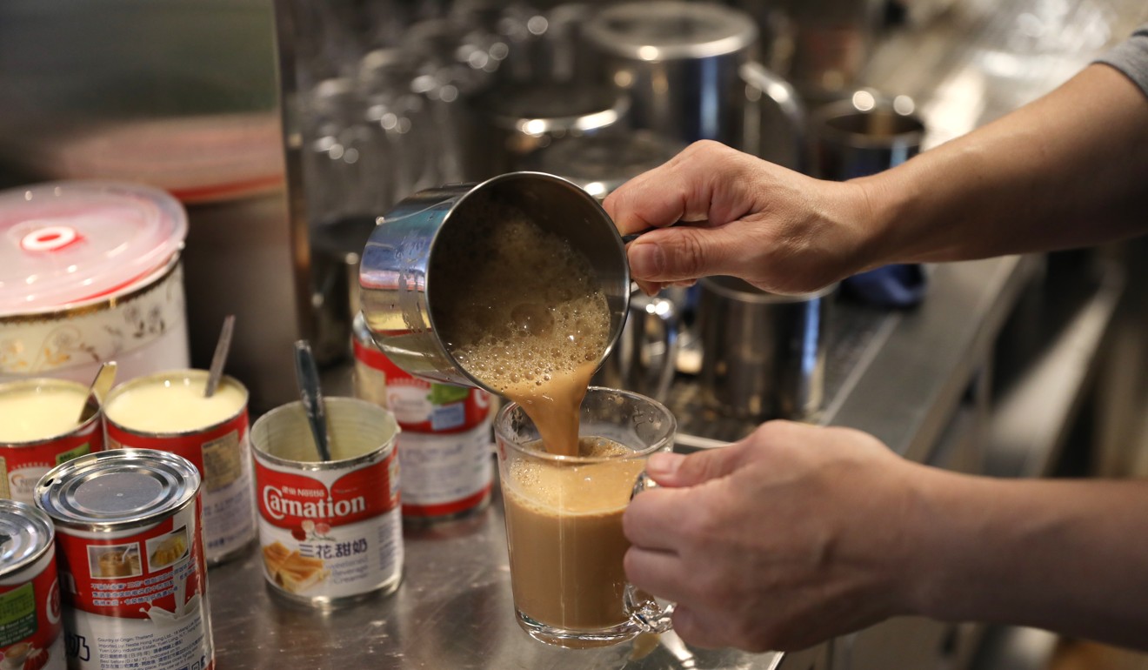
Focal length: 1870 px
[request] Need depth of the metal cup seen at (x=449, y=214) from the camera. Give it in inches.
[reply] 31.8
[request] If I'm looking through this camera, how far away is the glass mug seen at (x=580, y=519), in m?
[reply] 0.846
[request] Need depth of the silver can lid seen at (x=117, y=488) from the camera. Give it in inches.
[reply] 32.5
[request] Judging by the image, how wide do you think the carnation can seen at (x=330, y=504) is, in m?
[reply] 0.068
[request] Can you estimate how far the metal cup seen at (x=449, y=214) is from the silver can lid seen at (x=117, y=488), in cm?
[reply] 19.1
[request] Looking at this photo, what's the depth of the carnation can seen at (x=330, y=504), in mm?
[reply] 892
